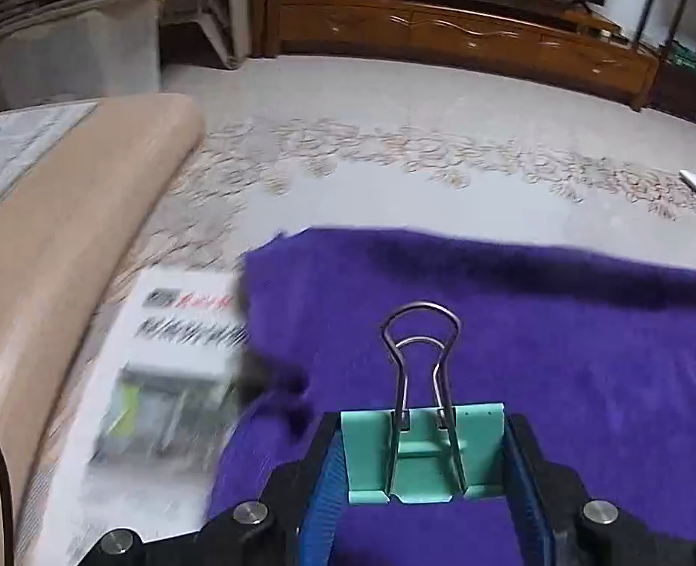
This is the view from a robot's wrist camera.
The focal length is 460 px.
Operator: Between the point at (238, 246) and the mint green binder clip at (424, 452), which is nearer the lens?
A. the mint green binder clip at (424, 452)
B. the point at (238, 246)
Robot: A. the mint green binder clip at (424, 452)
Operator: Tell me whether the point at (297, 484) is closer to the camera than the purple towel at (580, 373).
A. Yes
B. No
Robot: A. Yes
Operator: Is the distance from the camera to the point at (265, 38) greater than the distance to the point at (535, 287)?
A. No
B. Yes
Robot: B. Yes
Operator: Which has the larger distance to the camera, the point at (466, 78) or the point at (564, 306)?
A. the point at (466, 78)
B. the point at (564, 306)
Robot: A. the point at (466, 78)
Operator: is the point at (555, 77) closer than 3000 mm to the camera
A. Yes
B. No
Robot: A. Yes
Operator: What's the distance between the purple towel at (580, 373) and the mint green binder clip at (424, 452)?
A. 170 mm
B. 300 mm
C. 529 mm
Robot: A. 170 mm
